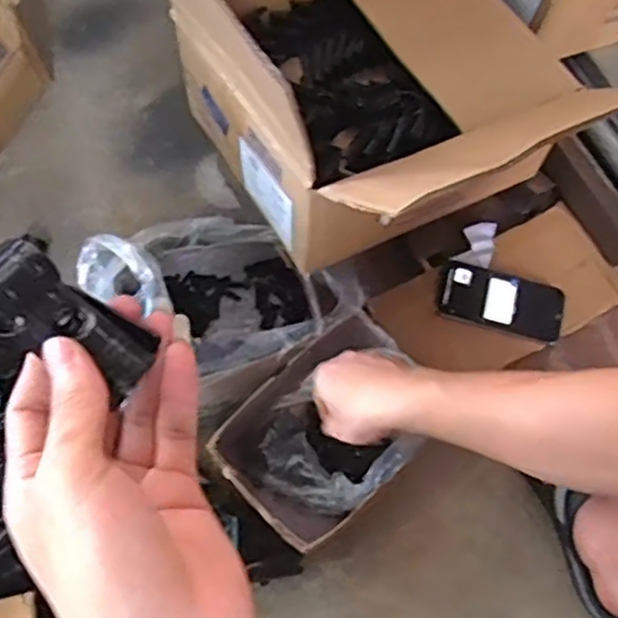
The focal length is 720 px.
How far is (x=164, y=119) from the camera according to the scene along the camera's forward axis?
932mm

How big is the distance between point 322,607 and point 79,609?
0.519m

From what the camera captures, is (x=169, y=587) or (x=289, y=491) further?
(x=289, y=491)

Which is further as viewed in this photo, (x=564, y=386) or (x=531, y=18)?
(x=531, y=18)

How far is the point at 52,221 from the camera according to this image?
34.10 inches

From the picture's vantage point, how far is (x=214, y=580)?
260mm

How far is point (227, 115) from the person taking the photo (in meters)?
0.734

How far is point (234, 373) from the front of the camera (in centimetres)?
70.5

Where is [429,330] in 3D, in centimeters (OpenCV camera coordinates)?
(13.7, 2.4, 81.1)

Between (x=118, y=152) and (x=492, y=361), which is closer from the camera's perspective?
(x=492, y=361)

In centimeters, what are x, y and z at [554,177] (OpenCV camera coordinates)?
(30.0, -16.1, 87.3)

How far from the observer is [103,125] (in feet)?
3.055

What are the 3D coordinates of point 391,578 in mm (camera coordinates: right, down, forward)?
(83, 271, 719)

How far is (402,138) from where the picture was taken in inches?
27.00

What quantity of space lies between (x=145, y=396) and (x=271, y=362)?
0.388 m

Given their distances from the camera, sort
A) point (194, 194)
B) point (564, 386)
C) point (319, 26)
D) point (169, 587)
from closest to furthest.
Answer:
point (169, 587) → point (564, 386) → point (319, 26) → point (194, 194)

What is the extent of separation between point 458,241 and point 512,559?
35.8 centimetres

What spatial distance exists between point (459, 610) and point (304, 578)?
156 mm

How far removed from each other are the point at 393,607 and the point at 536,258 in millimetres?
441

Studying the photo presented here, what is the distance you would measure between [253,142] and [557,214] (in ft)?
1.319

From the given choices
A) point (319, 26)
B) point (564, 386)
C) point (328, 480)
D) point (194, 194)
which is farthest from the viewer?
point (194, 194)

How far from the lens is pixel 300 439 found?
2.374 ft

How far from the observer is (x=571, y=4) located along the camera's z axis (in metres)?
0.771
